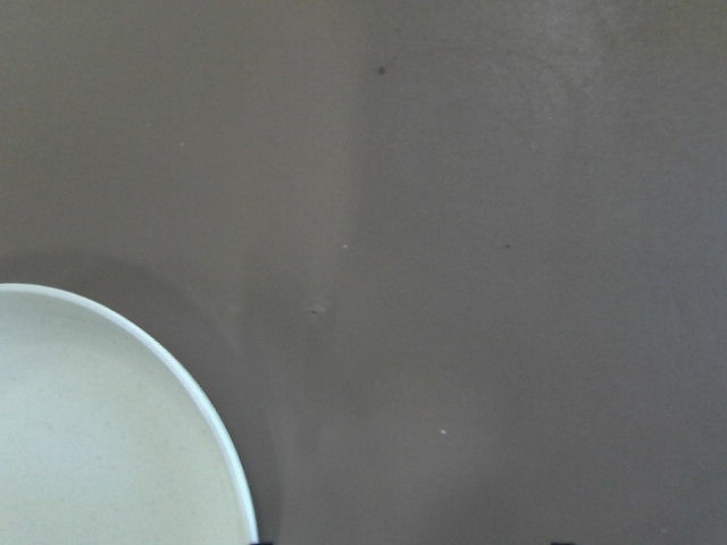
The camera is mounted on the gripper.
What depth does the camera see the point at column 394, row 438 at?
Answer: 7.6 in.
Guess how far the point at column 501, row 201 is from the lens.
Answer: 7.4 in.
What's the straight distance from the point at column 693, row 469 over to the point at column 615, row 43?
Answer: 5.8 in.
depth from camera for the point at column 434, row 489
Answer: 7.5 in.
Estimate depth: the point at column 324, row 300.
Answer: 7.9 in.
How far away does the point at column 693, row 469 sit from the point where this was shot?
Answer: 6.8 in.
